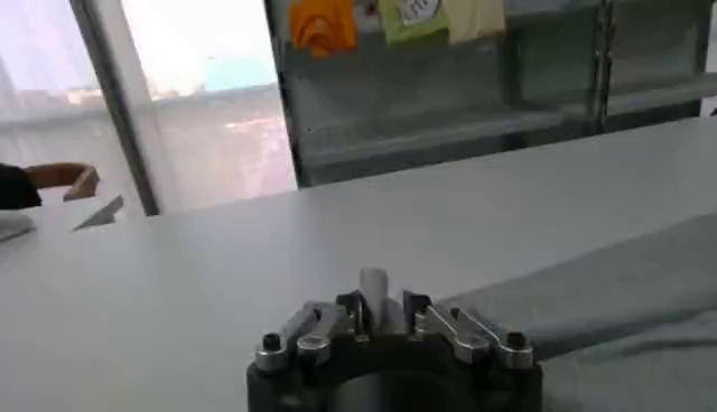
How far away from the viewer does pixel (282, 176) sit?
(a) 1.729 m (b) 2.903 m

a

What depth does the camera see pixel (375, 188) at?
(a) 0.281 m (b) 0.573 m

b

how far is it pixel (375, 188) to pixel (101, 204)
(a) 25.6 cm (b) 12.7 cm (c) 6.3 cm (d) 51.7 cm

d

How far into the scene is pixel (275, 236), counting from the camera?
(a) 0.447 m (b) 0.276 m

a

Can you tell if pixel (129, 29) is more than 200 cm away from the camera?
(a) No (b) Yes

a

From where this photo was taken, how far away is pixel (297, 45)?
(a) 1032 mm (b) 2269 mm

a

